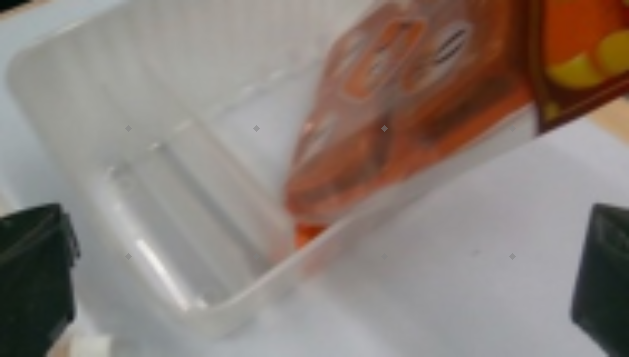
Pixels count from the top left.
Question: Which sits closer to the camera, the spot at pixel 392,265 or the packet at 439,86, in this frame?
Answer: the packet at 439,86

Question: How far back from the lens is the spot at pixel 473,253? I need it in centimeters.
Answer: 27.9 cm

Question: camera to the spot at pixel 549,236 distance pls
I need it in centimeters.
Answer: 28.9 cm

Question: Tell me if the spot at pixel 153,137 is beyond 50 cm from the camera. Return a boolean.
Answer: false

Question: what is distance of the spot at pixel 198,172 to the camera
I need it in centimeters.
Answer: 30.0 cm

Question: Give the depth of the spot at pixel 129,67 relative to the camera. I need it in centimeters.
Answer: 26.7 cm

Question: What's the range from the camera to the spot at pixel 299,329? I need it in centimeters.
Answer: 24.8 cm

